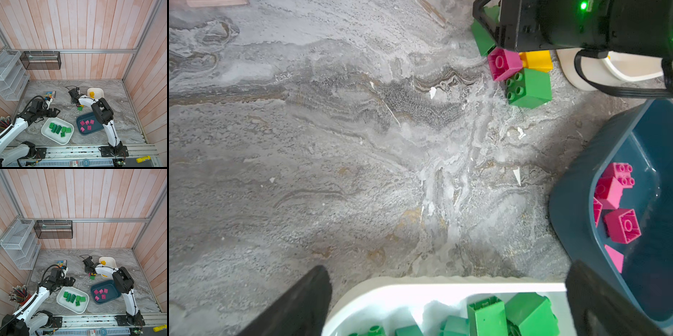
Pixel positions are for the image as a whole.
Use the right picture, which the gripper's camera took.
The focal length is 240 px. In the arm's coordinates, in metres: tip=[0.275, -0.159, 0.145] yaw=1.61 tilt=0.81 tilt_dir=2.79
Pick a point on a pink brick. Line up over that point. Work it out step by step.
Pink brick: pixel (503, 64)
Spot straight below the gripper: (388, 240)
Error right in the picture ~ 0.116 m
Error up in the picture ~ 0.175 m
Picture right, in the arm's axes = (cos(yaw), sin(yaw)) = (cos(1.61), sin(1.61)) = (-0.039, 0.999)
Picture up, in the arm's axes = (-sin(yaw), cos(yaw)) = (-0.999, -0.039)
Move = error right * picture right + error up * picture up = 0.116 * (-0.039, 0.999) + 0.175 * (-0.999, -0.039) = (-0.179, 0.109) m
Goal = tip + move = (0.275, -0.159) + (-0.179, 0.109) = (0.096, -0.050) m
Length of the move = sqrt((-0.179)**2 + 0.109**2) = 0.210 m
Lined up already (within 0.02 m)? 0.210 >= 0.02, so no
